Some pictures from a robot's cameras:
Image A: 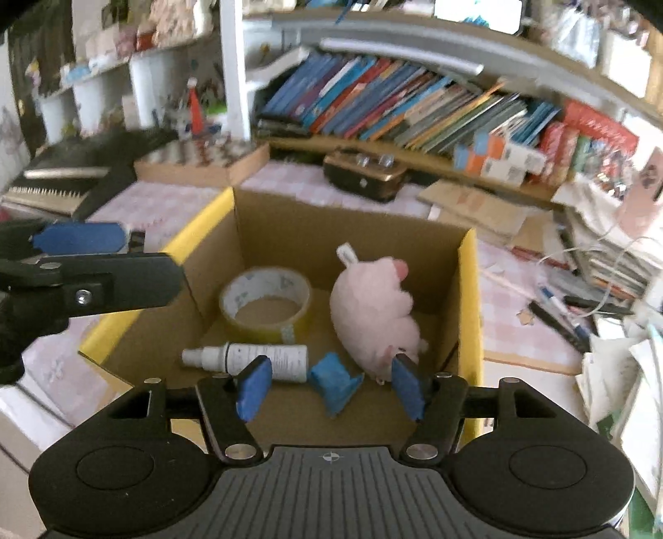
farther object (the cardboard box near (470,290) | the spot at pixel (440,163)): the spot at pixel (440,163)
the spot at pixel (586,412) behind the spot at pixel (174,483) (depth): 19.0 cm
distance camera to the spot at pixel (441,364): 24.2 cm
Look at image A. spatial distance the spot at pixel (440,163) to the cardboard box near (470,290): 45.4 cm
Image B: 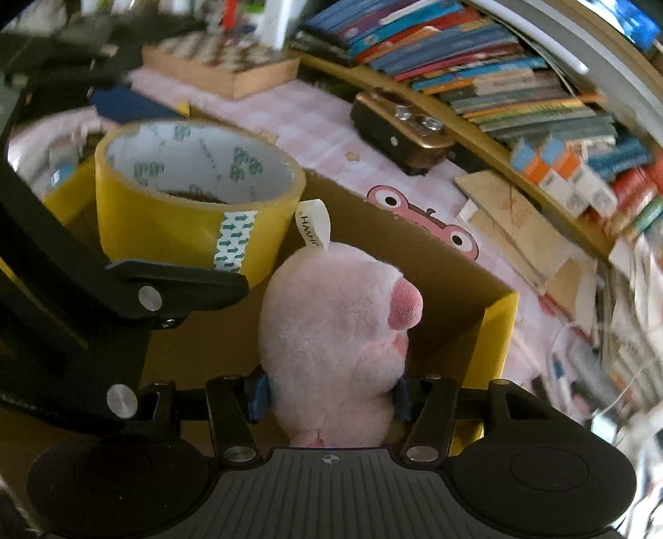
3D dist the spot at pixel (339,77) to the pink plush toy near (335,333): 50.8 cm
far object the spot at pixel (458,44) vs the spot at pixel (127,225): the spot at pixel (458,44)
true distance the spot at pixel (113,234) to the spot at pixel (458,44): 53.1 cm
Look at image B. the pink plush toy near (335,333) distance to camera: 10.1 cm
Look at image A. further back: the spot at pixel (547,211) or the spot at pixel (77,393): the spot at pixel (547,211)
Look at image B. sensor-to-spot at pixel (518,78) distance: 35.7 cm
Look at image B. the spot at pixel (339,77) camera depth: 46.7 cm
